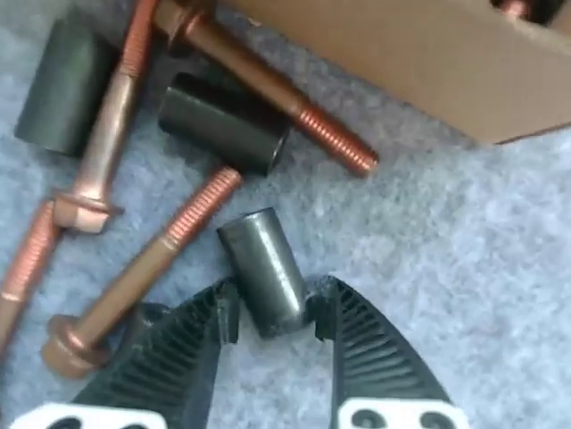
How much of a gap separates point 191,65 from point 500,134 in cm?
8.8

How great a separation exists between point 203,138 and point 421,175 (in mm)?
60

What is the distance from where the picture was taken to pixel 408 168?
11.2 centimetres

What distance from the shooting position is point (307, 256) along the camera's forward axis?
4.45 inches

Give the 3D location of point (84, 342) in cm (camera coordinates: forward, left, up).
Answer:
(11.2, 5.8, -3.5)

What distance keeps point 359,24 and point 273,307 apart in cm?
7.2

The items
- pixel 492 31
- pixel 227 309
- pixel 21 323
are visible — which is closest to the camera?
pixel 492 31

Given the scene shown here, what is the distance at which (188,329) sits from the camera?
9.6cm

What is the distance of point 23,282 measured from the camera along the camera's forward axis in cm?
11.9

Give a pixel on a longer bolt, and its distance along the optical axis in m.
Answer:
(268, 89), 0.108 m

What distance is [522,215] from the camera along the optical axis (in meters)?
0.11

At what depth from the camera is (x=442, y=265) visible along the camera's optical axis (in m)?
0.11

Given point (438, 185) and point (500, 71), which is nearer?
point (500, 71)

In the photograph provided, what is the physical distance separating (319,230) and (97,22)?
0.10 m

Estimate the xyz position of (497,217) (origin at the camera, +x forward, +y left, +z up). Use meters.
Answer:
(0.111, -0.056, -0.001)

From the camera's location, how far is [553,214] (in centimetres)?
11.1

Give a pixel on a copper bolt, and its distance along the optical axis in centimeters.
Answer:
(135, 278), 11.3 centimeters

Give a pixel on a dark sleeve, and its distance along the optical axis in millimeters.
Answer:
(263, 263), 108 millimeters

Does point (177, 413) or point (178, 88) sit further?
point (178, 88)

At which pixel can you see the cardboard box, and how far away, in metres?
(419, 63), 0.086 metres

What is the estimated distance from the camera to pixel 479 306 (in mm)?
112
